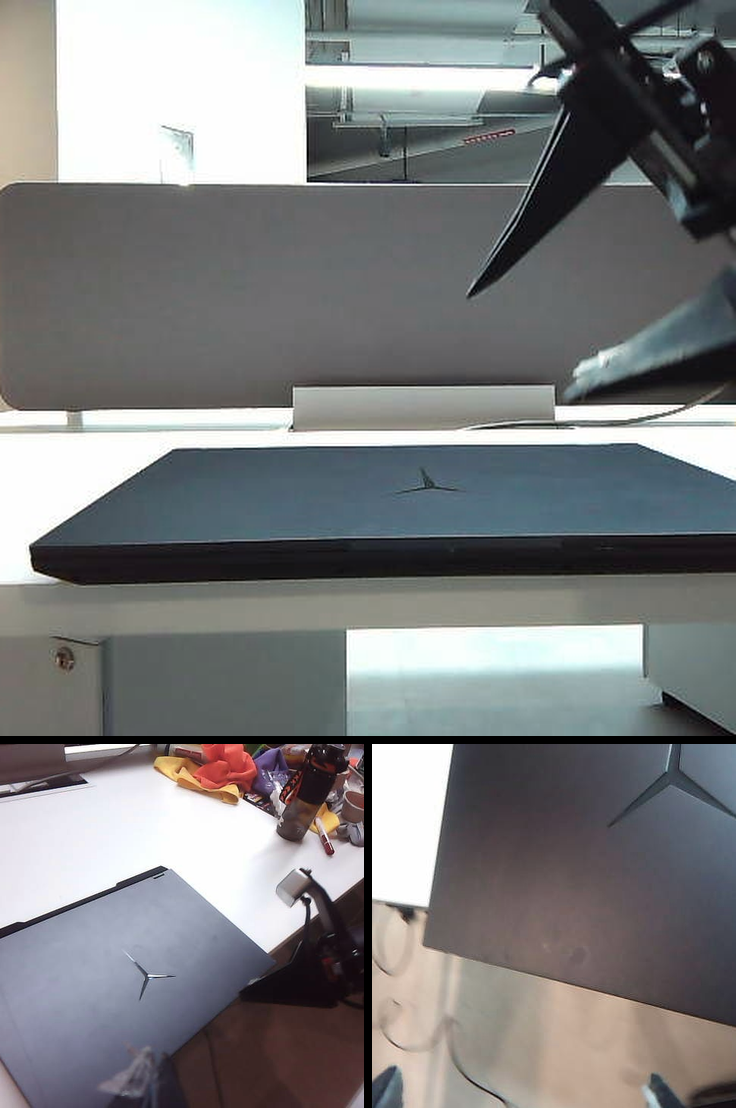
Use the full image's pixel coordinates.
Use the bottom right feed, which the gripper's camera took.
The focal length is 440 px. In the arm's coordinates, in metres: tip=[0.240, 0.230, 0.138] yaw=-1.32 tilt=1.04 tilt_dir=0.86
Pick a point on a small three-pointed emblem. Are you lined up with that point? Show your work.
Small three-pointed emblem: at (672, 775)
Where the gripper would land if it went straight down: (721, 1048)
Error right in the picture ≈ -0.013 m
Error up in the picture ≈ 0.111 m
Picture right, in the arm's axes = (cos(yaw), sin(yaw)) = (cos(-1.32), sin(-1.32)) = (0.248, -0.969)
Picture up, in the arm's axes = (-sin(yaw), cos(yaw)) = (0.969, 0.248)
Move = error right * picture right + error up * picture up = -0.013 * (0.248, -0.969) + 0.111 * (0.969, 0.248) = (0.104, 0.040) m
Target = tip + move = (0.240, 0.230) + (0.104, 0.040) = (0.344, 0.270) m
Distance to move = sqrt(0.104^2 + 0.040^2) = 0.111 m
Lined up (within 0.02 m)? 0.111 >= 0.02, so no
